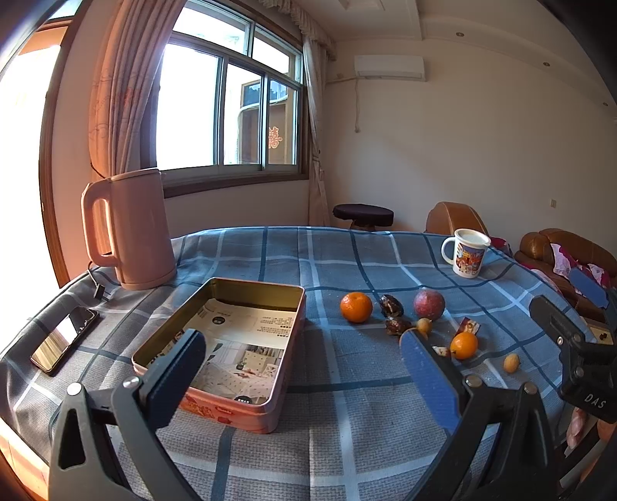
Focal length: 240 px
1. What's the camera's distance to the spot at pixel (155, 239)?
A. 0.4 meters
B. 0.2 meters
A
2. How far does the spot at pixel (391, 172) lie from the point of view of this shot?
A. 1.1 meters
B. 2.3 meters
B
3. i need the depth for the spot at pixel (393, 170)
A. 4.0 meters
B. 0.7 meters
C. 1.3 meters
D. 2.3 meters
D
